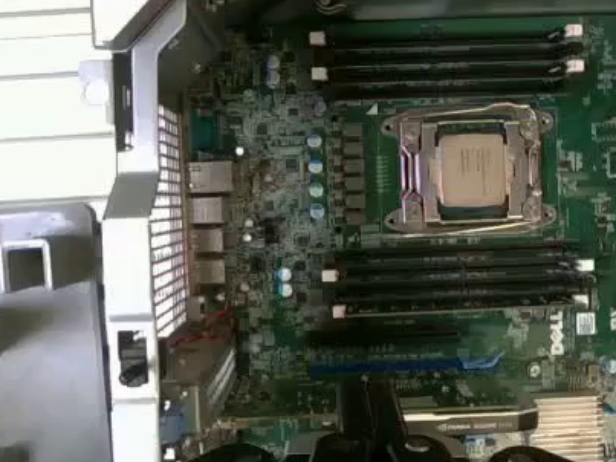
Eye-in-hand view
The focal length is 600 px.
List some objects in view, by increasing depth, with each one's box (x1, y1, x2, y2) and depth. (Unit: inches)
- black cable: [119, 360, 148, 387], 8.3 in
- silver CPU processor: [382, 102, 556, 236], 13.8 in

